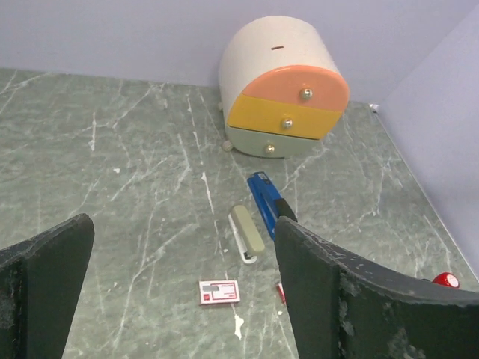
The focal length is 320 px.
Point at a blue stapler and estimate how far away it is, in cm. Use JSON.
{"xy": [272, 205], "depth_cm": 64.5}
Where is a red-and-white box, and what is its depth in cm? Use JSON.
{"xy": [217, 291], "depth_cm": 53.9}
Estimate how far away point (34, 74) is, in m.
0.72
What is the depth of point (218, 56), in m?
0.78
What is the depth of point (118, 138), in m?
0.68
